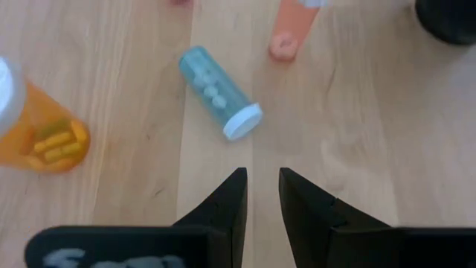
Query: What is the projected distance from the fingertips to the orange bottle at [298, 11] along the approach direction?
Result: Close to 2 inches.
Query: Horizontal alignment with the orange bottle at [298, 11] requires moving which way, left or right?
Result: Right.
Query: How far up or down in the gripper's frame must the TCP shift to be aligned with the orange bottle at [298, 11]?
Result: Go 3 inches up.
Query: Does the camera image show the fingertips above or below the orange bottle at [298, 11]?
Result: In the camera image, the fingertips are below the orange bottle at [298, 11].
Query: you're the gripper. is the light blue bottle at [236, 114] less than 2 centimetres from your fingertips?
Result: Nope.
